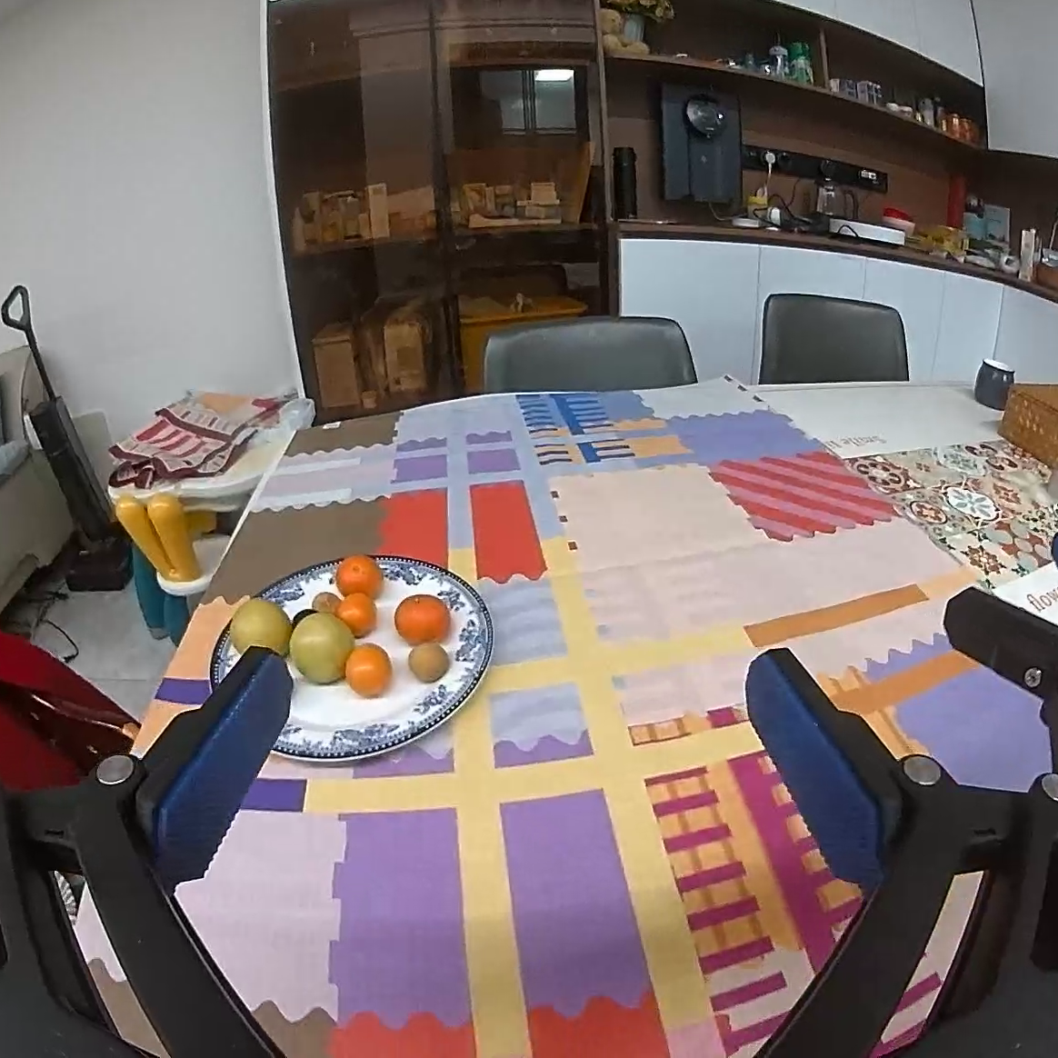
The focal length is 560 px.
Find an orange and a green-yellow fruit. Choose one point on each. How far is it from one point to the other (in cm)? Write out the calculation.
Orange: at (421, 616), depth: about 39.2 cm
Green-yellow fruit: at (259, 624), depth: about 36.6 cm
Difference in the image plane: about 11.7 cm
Depth difference = 39.2 - 36.6 = 2.6 cm
Distance = sqrt(difference in the image plane^2 + depth difference^2) = sqrt(11.7^2 + 2.6^2) = 12.0 cm
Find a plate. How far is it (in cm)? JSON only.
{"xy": [334, 723], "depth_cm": 33.4}
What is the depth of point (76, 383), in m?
1.543
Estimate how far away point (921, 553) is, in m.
0.454
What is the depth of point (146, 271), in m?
1.433
